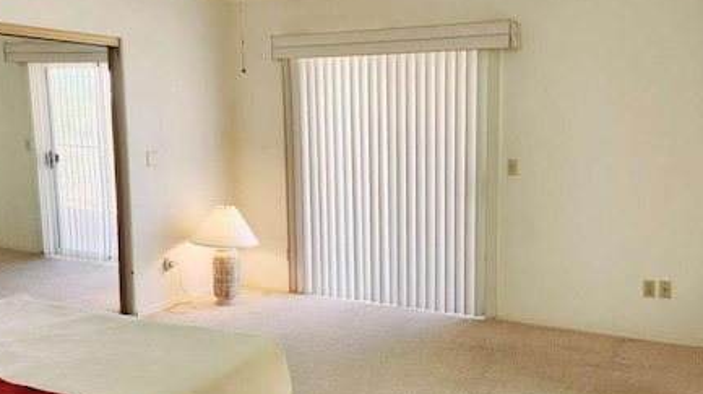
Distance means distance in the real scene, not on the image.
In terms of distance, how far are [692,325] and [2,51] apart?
4.09m

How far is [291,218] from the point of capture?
16.8 feet

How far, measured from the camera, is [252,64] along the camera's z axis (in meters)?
5.11

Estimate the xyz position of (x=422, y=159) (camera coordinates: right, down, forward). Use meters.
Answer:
(0.47, -0.24, 4.50)

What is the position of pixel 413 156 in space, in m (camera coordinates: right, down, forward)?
(0.41, -0.27, 4.54)

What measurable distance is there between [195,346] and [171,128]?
8.89 ft

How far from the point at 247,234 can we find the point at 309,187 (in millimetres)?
557

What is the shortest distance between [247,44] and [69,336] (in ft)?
10.3

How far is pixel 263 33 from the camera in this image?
5036mm

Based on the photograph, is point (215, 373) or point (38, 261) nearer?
point (215, 373)

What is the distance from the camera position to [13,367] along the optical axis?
2.14m

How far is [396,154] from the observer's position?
4.60 metres

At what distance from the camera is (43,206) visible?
13.5 feet

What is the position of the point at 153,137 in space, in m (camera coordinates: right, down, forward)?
(-1.30, -0.39, 4.62)

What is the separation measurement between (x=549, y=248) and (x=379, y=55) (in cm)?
167

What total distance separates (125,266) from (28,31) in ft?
5.02

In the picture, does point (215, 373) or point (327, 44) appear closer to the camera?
point (215, 373)

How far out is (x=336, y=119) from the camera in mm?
4816

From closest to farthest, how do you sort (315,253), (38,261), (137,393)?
(137,393), (38,261), (315,253)

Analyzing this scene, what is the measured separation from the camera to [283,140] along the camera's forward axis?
16.6 ft

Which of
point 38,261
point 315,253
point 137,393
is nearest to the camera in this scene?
point 137,393

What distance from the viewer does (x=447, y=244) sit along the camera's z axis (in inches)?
177
